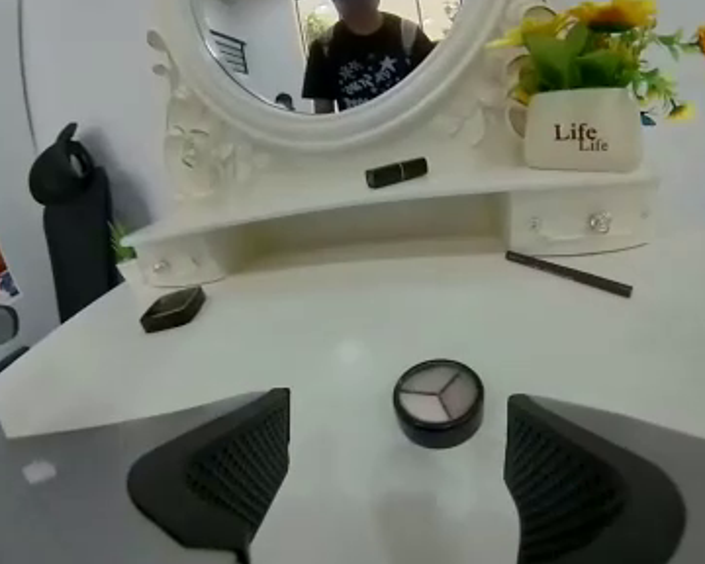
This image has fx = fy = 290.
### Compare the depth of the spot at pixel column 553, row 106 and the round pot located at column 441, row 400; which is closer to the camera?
Of the spot at pixel column 553, row 106 and the round pot located at column 441, row 400, the one in front from the camera's view is the round pot located at column 441, row 400.

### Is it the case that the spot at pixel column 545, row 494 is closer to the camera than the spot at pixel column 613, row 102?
yes

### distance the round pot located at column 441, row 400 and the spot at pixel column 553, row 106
The Euclidean distance from the round pot located at column 441, row 400 to the spot at pixel column 553, row 106 measures 0.271m.

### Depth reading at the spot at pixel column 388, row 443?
In this image, the depth of the spot at pixel column 388, row 443 is roughly 0.153m.

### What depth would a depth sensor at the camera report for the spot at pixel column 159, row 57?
The scene depth at the spot at pixel column 159, row 57 is 0.375m.

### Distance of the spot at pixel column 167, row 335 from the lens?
In this image, the depth of the spot at pixel column 167, row 335 is roughly 0.314m.

